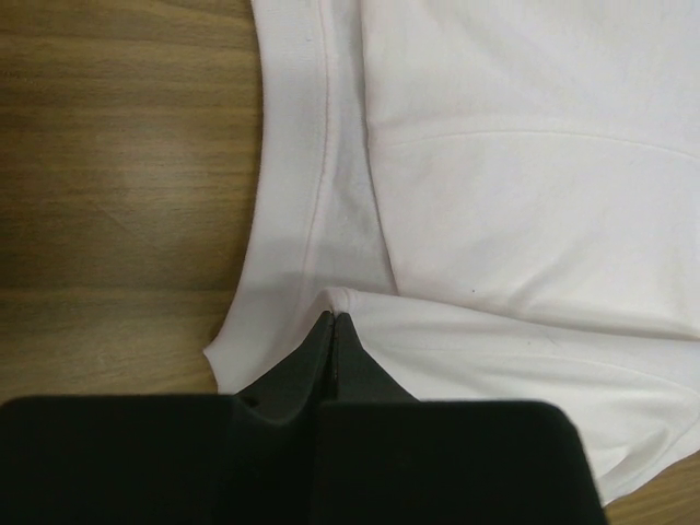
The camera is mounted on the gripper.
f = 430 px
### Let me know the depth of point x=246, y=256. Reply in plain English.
The z-distance from the camera to point x=246, y=256 is 6.8 in.

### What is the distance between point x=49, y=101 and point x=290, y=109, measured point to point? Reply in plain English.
From point x=49, y=101 to point x=290, y=109 it is 3.2 in.

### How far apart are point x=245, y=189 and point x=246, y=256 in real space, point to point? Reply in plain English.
A string stretched from point x=245, y=189 to point x=246, y=256 would measure 1.0 in.

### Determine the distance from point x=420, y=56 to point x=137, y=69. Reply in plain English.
A straight line from point x=420, y=56 to point x=137, y=69 would be 4.1 in long.

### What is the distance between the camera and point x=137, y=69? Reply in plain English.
The camera depth at point x=137, y=69 is 5.8 in.

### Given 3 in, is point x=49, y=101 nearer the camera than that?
no

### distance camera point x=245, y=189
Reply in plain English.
Point x=245, y=189 has a depth from the camera of 6.6 in.

